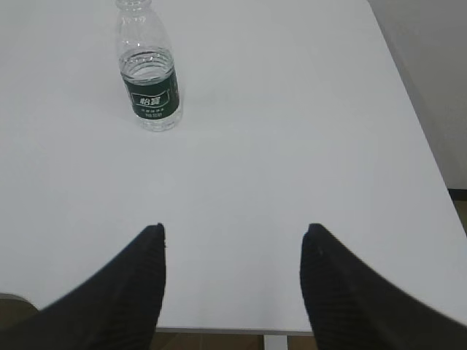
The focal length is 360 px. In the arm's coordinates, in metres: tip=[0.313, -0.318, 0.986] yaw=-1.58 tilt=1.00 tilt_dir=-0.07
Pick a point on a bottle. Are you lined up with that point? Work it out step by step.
Bottle: at (143, 44)
Where the gripper would land, going straight down: (204, 334)
Gap right in the picture ~ -0.070 m
Gap up in the picture ~ 0.253 m
Picture right, in the arm's axes = (cos(yaw), sin(yaw)) = (cos(-1.58), sin(-1.58)) = (-0.009, -1.000)
Picture up, in the arm's axes = (-sin(yaw), cos(yaw)) = (1.000, -0.009)
Move = gap right * picture right + gap up * picture up = -0.070 * (-0.009, -1.000) + 0.253 * (1.000, -0.009) = (0.254, 0.068) m
Goal = tip + move = (0.313, -0.318) + (0.254, 0.068) = (0.567, -0.250) m
Distance to move = sqrt(0.254**2 + 0.068**2) = 0.263 m
Lined up (within 0.02 m)? 0.263 >= 0.02, so no
